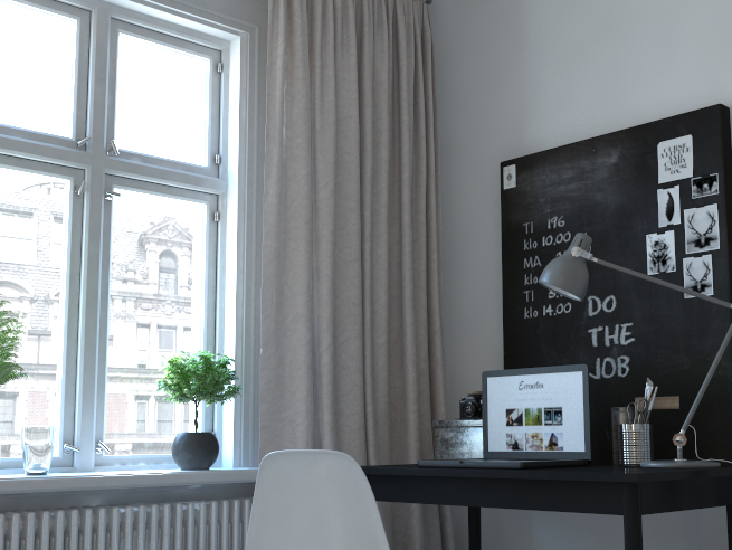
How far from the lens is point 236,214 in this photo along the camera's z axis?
12.0 feet

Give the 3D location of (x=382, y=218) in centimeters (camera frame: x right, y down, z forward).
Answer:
(7, -22, 381)

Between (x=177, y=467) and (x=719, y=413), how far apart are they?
1818mm

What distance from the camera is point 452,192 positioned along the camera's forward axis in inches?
162

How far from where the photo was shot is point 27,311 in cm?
324

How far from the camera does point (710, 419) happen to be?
3038 millimetres

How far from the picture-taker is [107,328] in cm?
339

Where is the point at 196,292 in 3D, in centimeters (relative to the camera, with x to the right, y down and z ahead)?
(-61, 6, 365)

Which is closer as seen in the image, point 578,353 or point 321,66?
point 578,353

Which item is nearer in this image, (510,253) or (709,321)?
(709,321)

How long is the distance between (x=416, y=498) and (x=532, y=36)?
1.88 meters

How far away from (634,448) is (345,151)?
154cm

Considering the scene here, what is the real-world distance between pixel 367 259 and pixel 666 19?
1364 millimetres

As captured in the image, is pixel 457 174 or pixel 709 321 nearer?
pixel 709 321

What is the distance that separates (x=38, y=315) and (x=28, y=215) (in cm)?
33

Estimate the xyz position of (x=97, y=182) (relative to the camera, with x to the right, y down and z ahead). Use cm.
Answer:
(-90, -31, 340)

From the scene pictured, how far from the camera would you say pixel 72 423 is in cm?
326

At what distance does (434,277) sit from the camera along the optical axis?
392 centimetres

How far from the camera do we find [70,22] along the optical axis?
346 centimetres

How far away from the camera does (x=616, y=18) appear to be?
3558mm

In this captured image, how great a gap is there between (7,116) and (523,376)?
6.11 feet

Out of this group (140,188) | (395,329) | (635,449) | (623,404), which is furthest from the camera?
(395,329)

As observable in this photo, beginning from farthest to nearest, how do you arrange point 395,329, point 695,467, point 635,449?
1. point 395,329
2. point 635,449
3. point 695,467
